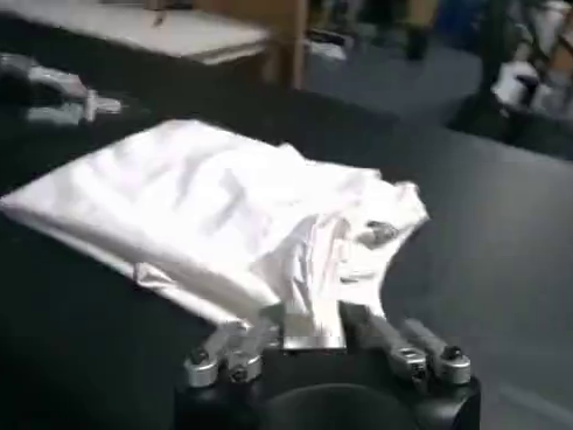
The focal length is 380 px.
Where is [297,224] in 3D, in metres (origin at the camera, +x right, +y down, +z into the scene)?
(0.008, 0.008, 0.293)

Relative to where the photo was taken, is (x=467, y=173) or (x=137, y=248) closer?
(x=137, y=248)

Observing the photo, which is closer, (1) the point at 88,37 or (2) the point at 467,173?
(2) the point at 467,173

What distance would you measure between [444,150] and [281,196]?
315mm

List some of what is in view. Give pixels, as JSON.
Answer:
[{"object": "T-shirt", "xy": [311, 317]}]

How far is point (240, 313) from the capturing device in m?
0.244

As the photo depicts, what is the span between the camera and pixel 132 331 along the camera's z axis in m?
0.246

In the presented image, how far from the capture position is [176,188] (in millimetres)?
332

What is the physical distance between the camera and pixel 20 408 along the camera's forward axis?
0.658ft

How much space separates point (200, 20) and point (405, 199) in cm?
116.1

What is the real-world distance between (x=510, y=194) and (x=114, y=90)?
1.950 ft

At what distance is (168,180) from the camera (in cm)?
34.1

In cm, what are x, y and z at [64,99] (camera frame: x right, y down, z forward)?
(-20.7, -10.7, 35.8)

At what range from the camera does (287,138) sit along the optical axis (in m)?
0.521

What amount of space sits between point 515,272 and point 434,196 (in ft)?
0.410

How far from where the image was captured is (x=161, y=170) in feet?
1.166

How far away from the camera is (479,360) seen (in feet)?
0.818

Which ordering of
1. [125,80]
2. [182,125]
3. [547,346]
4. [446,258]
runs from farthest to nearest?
1. [125,80]
2. [182,125]
3. [446,258]
4. [547,346]
